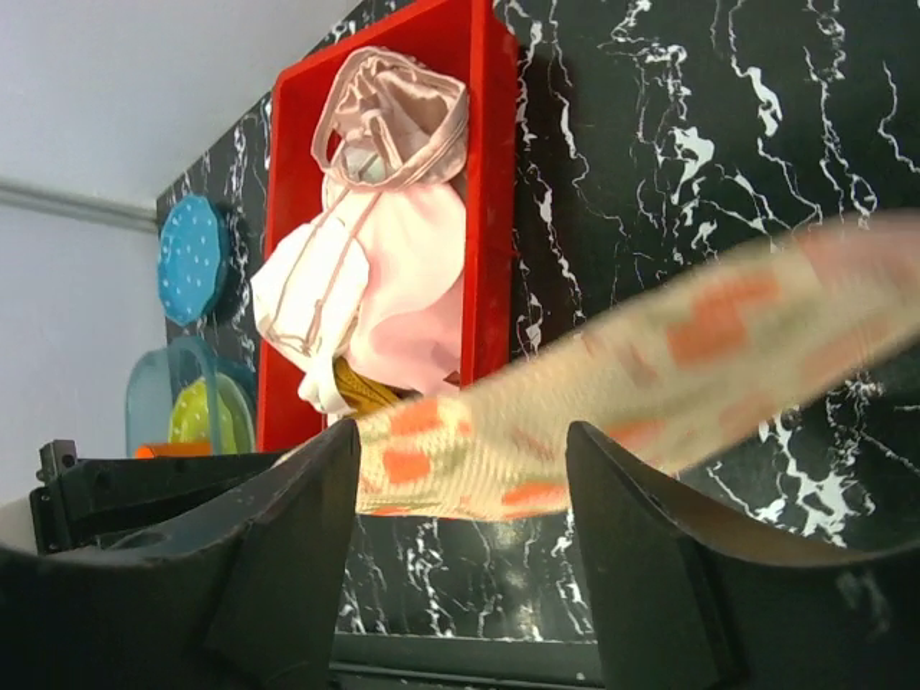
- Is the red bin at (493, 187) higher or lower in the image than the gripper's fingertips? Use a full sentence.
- In the image, the red bin at (493, 187) appears higher than the gripper's fingertips.
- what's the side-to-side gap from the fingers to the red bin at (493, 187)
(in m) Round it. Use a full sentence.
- Lining my fingers up with the red bin at (493, 187) takes a sideways move of 0.03 m to the right.
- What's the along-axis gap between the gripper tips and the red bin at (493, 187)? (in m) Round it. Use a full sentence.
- The axial distance from the jaws to the red bin at (493, 187) is 0.32 m.
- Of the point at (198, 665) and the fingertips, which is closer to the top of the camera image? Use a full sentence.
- The fingertips are nearer the top of the camera image than the point at (198, 665).
